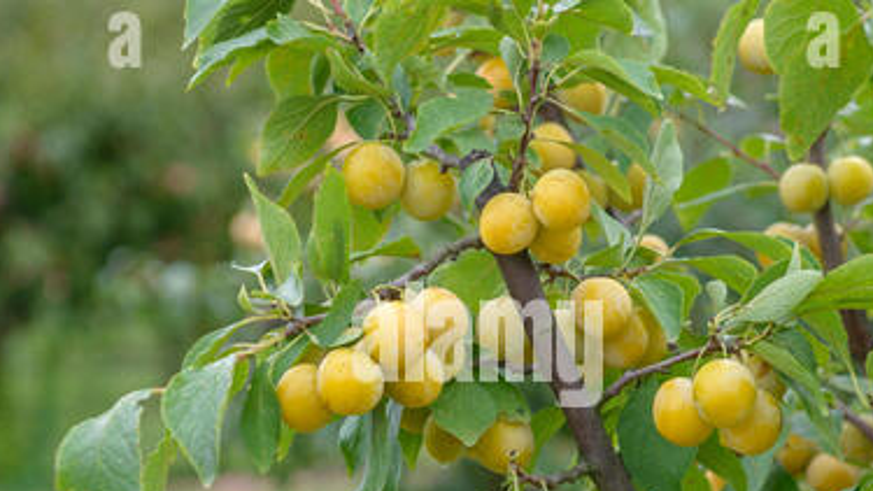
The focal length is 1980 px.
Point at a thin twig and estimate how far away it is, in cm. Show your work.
Position in the image: (727, 145)
Edges: (673, 112), (778, 178)
Apparent size = sqrt((778 - 673)^2 + (178 - 112)^2) = 124 px
Actual size: about 6.9 cm
Distance from the camera = focal length * actual size / apparent size = 1980 * 6.9 / 124 = 110.2 cm
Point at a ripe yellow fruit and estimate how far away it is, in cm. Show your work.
Position in the image: (504, 331)
Edges: (490, 301), (520, 366)
Apparent size = sqrt((520 - 490)^2 + (366 - 301)^2) = 72 px
Actual size: about 3.0 cm
Distance from the camera = focal length * actual size / apparent size = 1980 * 3.0 / 72 = 82.5 cm
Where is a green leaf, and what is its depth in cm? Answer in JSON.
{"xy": [103, 480], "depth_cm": 76.2}
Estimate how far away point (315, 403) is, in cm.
79.3
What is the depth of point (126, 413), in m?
0.780
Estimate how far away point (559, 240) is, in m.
0.840
